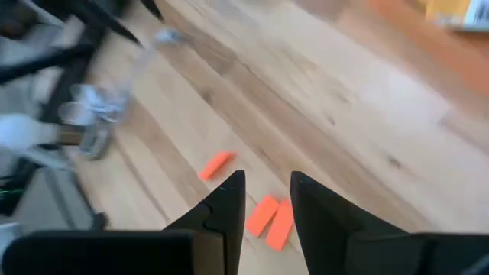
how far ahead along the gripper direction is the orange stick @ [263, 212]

Estimated 15.5 cm.

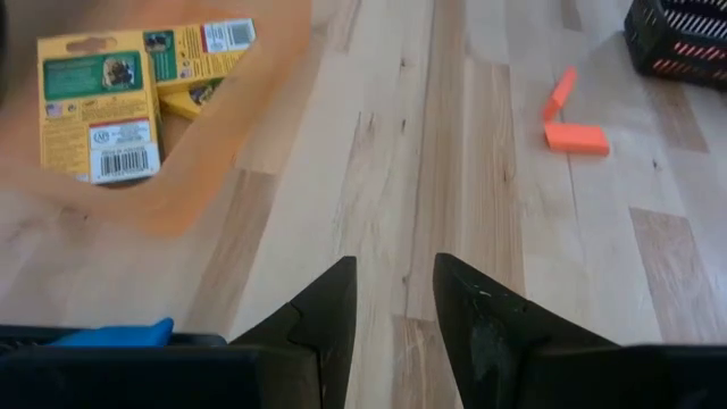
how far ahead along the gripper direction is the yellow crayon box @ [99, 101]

Estimated 16.6 cm.

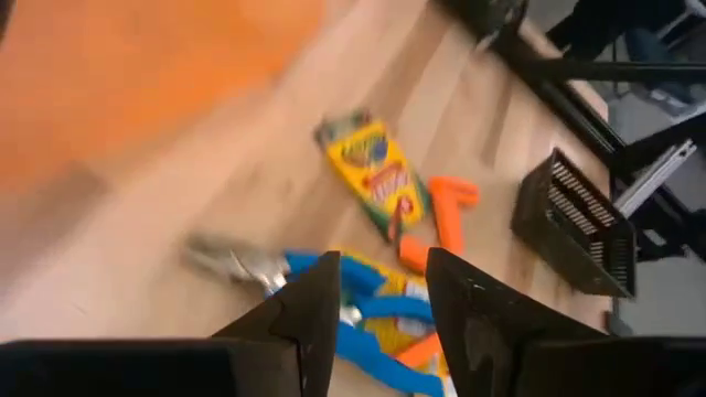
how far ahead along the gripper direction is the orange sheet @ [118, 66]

Estimated 15.9 cm.

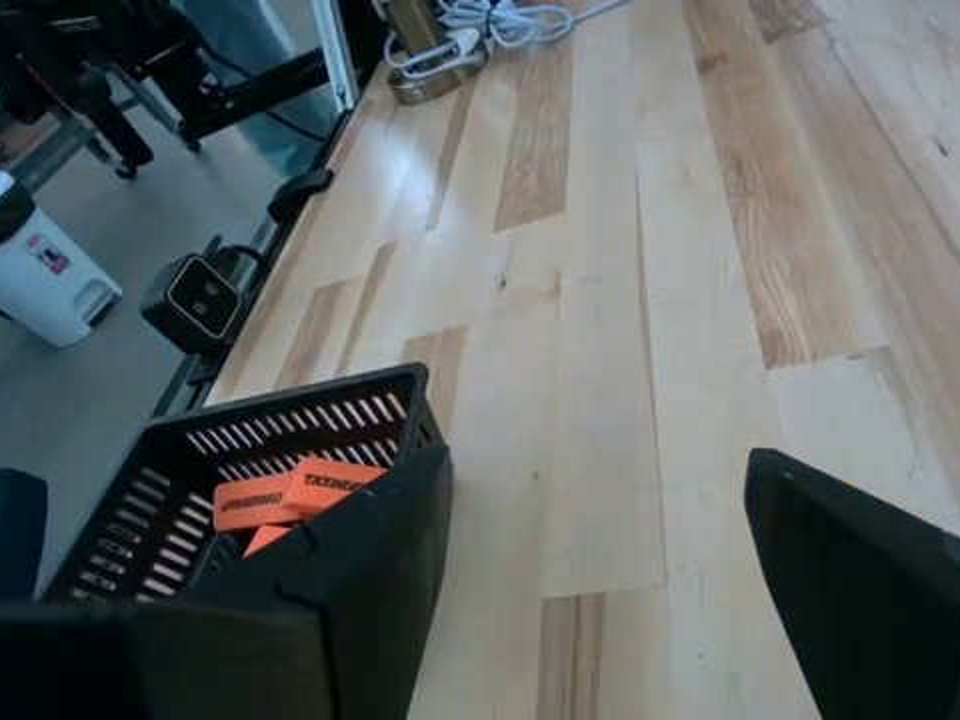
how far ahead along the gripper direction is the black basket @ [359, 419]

Estimated 14.3 cm.

